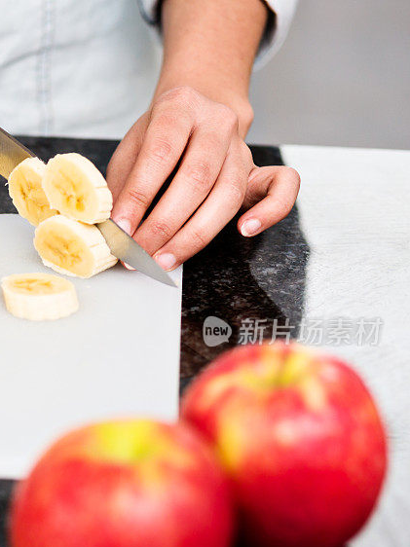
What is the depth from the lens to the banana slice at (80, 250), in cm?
108.0
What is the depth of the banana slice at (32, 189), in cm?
111.3
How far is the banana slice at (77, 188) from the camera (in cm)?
107.3
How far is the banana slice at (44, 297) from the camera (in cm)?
104.6
